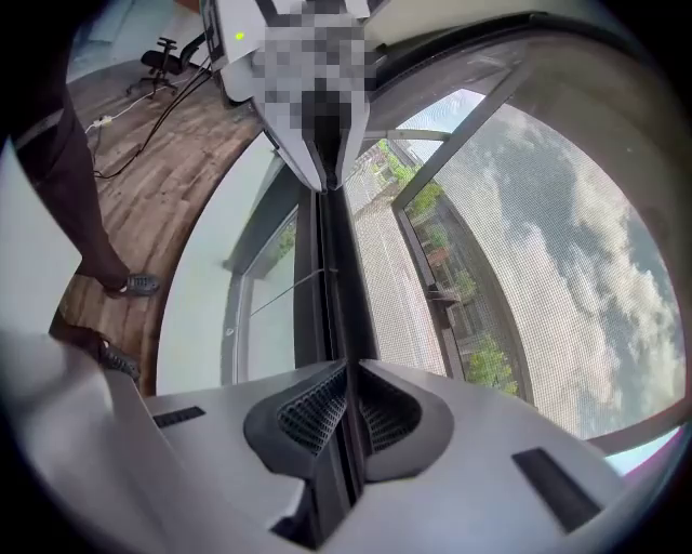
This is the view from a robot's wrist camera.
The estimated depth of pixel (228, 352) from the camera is 67 centimeters.
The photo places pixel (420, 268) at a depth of 44 centimeters.
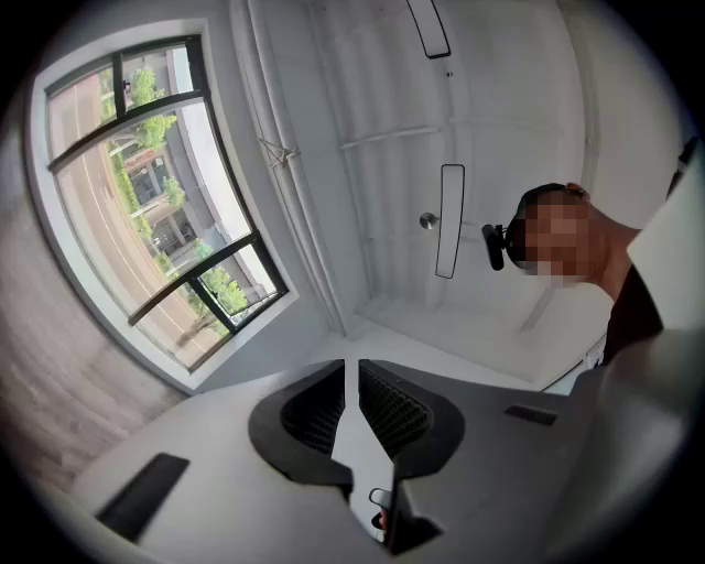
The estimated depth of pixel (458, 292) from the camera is 223 centimeters.
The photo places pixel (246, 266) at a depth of 171 centimeters.
